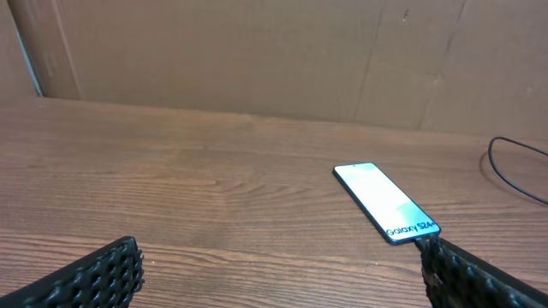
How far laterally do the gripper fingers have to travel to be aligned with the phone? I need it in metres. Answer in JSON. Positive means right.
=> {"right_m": 0.158}
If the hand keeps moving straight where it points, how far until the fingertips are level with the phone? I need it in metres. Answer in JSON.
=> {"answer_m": 0.206}
